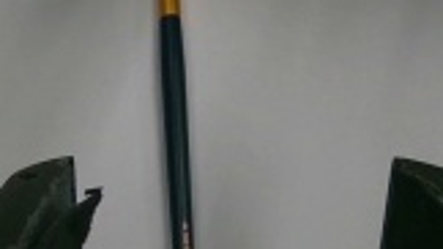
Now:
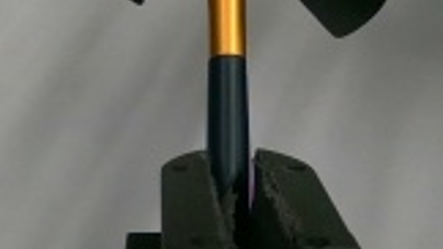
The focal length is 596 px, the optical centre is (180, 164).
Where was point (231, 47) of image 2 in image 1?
moved
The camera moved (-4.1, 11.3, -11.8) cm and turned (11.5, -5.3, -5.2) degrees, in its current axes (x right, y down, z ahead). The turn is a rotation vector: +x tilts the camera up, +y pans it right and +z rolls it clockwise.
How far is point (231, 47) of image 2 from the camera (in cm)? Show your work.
Match in image 1: it moved, so can't triangulate
Estimated depth ≈ 9.6 cm
